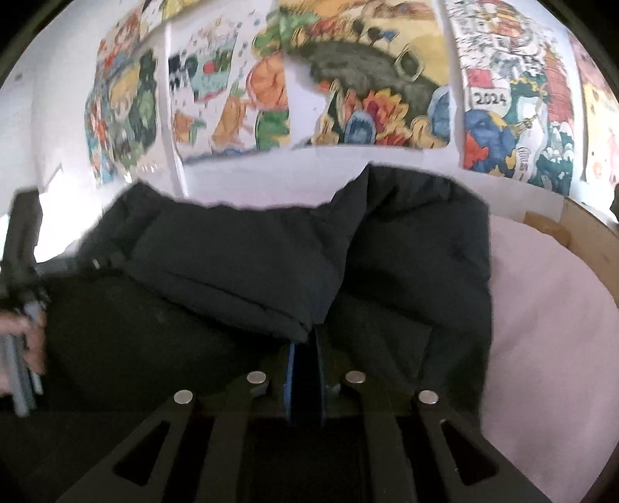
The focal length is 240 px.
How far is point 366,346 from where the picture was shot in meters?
0.114

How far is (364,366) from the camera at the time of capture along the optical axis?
0.104 m

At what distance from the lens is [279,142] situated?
0.357m

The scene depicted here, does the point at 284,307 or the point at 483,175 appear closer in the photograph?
the point at 284,307

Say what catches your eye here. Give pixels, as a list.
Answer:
- pale pink sheet (549, 329)

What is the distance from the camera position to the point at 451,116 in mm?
248

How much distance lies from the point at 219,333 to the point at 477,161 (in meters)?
0.406

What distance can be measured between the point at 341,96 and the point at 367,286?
0.313 m

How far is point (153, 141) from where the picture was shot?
0.417 metres

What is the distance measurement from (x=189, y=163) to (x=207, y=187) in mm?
72

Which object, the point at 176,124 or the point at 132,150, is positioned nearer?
the point at 176,124

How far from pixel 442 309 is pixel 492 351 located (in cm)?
5.1

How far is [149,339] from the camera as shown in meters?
0.116

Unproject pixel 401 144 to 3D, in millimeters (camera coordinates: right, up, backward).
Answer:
(147, 192, -303)

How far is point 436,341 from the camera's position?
0.379 ft

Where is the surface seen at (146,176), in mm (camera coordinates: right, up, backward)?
(-423, 244, -481)

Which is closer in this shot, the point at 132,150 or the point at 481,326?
the point at 481,326

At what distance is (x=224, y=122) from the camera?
351 mm
